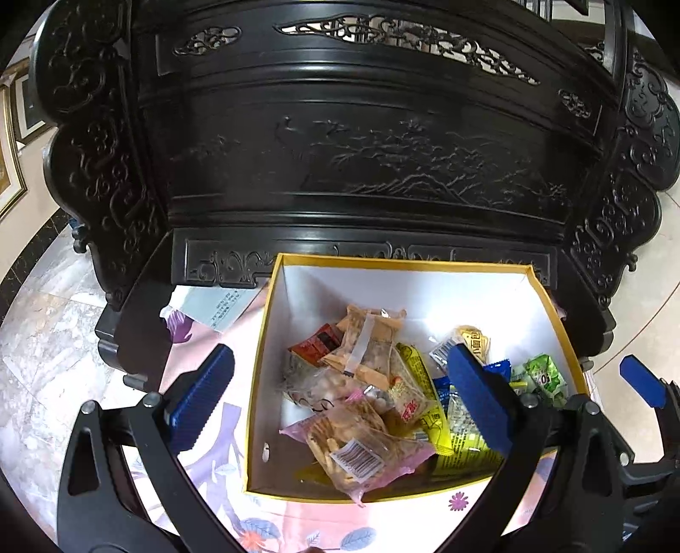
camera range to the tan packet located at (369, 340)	24.1 centimeters
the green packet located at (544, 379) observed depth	19.1 centimeters
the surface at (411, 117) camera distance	22.6 centimeters
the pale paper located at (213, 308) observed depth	35.1 centimeters
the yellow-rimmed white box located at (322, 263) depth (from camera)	27.9 centimeters
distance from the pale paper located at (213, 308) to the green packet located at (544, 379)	43.5 centimeters
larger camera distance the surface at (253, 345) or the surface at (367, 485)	the surface at (253, 345)
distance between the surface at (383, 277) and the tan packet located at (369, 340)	8.0 centimeters
